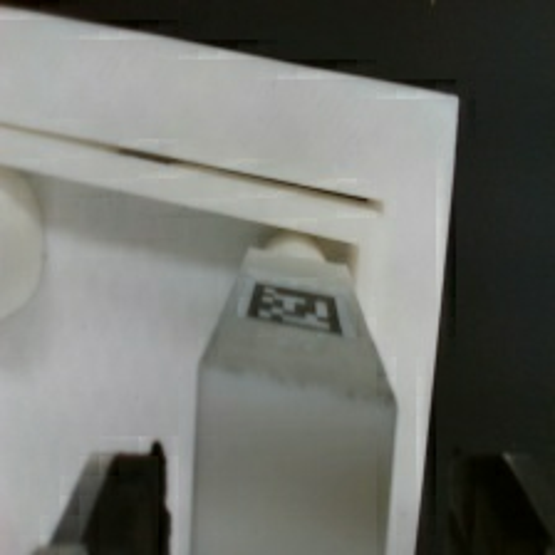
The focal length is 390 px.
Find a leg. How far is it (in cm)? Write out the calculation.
Location: (293, 410)
Edges: (200, 396), (395, 404)
Size in the image = √((395 − 200)² + (404 − 396)²) = 195 px
Physical size ≈ 3.1 cm
Depth = focal length × physical size / size in the image = 390 × 3.1 / 195 = 6.2 cm
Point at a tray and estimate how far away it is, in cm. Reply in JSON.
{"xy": [149, 298], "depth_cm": 15.3}
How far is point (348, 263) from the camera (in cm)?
12.6
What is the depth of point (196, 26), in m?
0.147
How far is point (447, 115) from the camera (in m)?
0.118
